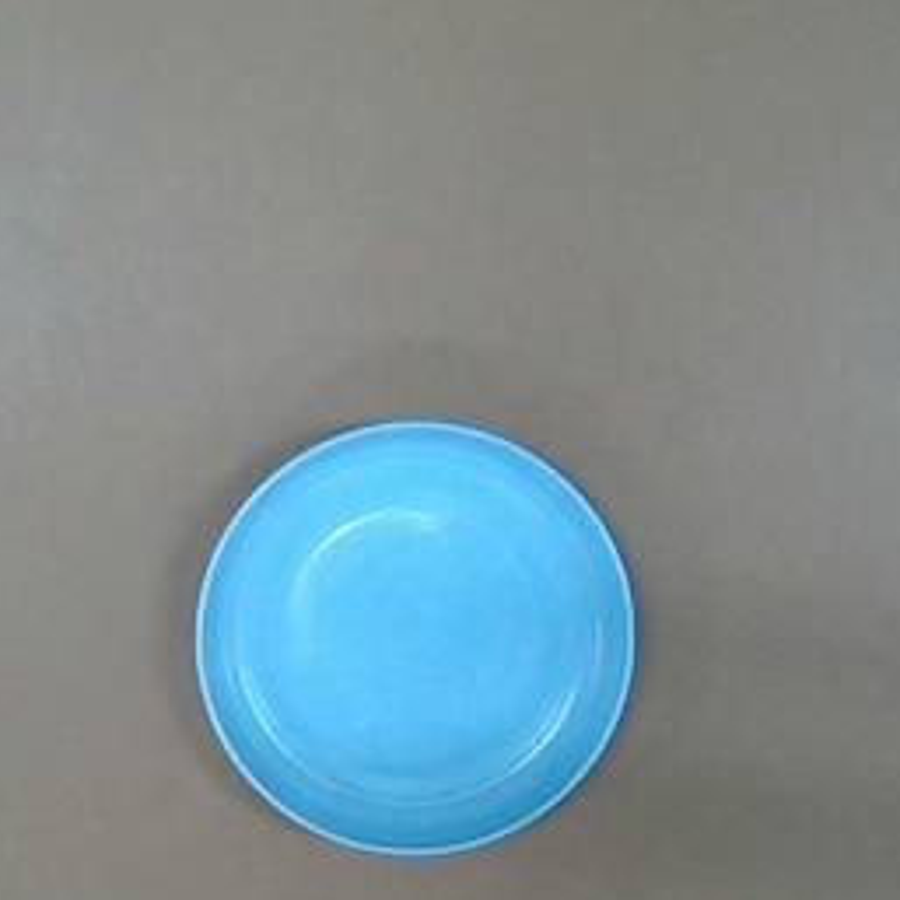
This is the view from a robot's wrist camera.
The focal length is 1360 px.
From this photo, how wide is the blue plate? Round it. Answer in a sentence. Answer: Side to side, the width of the blue plate is about 0.20 metres.
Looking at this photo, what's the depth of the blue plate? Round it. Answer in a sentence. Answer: The range from the camera to the blue plate is 0.64 metres.
